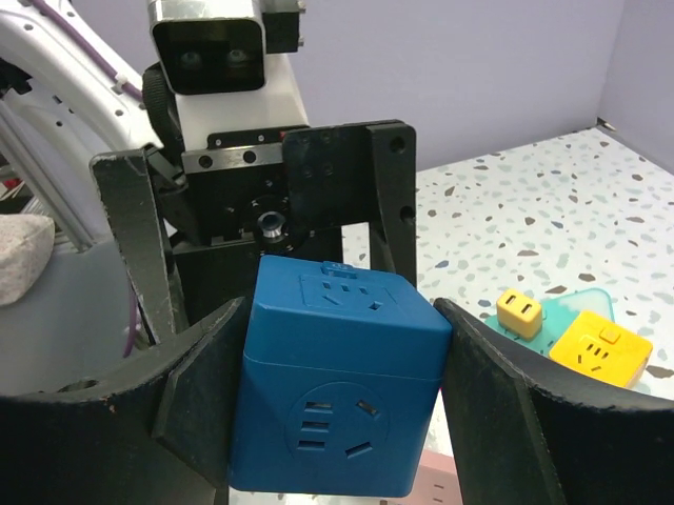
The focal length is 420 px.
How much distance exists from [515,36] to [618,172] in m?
0.287

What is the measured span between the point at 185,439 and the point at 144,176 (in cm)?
11.3

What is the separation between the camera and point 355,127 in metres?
0.188

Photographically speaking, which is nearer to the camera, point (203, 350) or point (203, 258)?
point (203, 350)

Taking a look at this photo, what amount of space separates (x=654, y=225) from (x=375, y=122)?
0.558m

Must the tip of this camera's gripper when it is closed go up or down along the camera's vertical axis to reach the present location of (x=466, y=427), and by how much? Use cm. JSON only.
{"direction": "down", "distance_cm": 2.6}

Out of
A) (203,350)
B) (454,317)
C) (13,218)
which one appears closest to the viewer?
(203,350)

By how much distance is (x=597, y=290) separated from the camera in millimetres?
440

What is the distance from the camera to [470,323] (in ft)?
0.375

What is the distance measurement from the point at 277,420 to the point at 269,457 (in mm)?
12

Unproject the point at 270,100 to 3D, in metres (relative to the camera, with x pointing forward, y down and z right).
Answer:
(0.188, -0.072, -0.034)

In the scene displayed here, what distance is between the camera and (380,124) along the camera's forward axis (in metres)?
0.188

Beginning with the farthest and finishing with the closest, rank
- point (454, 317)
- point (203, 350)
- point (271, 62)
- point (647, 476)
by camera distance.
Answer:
point (271, 62)
point (454, 317)
point (203, 350)
point (647, 476)

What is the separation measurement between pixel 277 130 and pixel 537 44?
71.4cm

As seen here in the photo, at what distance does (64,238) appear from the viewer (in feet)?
2.605

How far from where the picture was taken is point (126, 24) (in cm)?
57.7

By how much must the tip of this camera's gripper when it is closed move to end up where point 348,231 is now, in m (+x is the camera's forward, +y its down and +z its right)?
(0.531, -0.062, 0.006)

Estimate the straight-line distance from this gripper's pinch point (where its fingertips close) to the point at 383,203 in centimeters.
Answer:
5.8

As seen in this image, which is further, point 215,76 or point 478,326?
point 215,76

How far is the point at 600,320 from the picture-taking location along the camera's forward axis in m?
0.358

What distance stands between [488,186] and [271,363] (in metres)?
0.667

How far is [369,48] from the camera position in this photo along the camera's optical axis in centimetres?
67.3

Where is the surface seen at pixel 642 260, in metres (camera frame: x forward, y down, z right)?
(0.524, 0.002, 0.381)

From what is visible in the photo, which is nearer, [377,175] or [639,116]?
[377,175]

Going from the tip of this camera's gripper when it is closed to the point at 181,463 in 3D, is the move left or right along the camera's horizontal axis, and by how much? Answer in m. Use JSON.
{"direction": "left", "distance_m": 0.033}

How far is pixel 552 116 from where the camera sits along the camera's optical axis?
812 millimetres

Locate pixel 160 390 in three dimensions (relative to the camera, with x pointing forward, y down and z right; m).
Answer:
(0.077, 0.025, -0.035)
